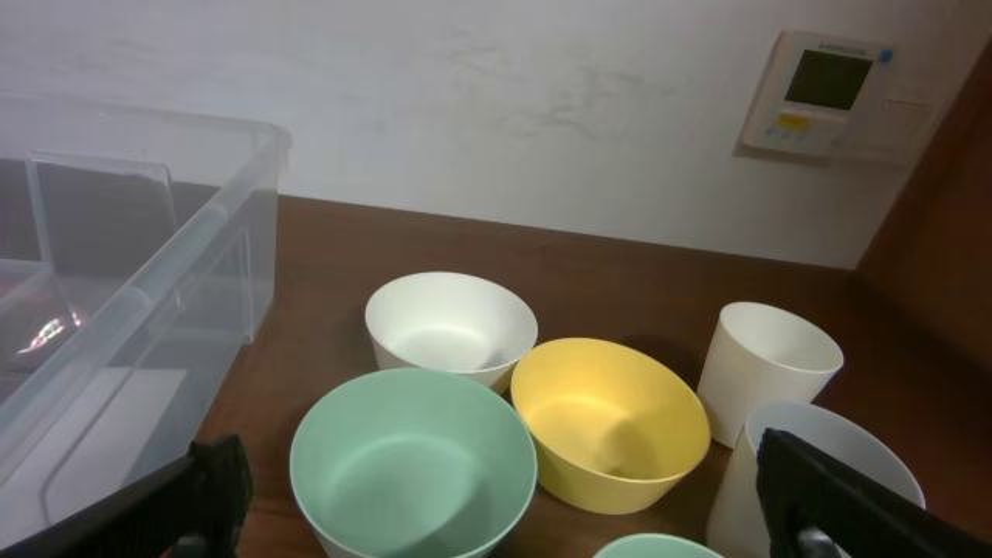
### Teleop check — nudging the hand 10 cm forward, would it still be short of the bowl @ (611, 411)? (yes/no)
Yes.

### Teleop check — nudging the hand 20 cm forward, would it still be short of the container @ (140, 186)? (yes/no)
Yes.

### How far left or right should I steer the arm to line up with the bowl @ (611, 411), in cm?
right: 8.3

### Left of the end effector or right of it, where's the container @ (140, 186)?
left

